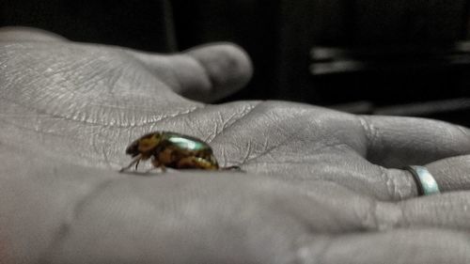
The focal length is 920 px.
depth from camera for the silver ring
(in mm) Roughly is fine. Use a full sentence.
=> From the viewpoint of this photo, the silver ring is 332 mm away.
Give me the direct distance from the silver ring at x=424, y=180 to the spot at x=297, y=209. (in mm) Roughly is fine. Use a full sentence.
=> The silver ring at x=424, y=180 and the spot at x=297, y=209 sit about 82 mm from each other.
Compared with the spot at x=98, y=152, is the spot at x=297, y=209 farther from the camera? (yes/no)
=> No
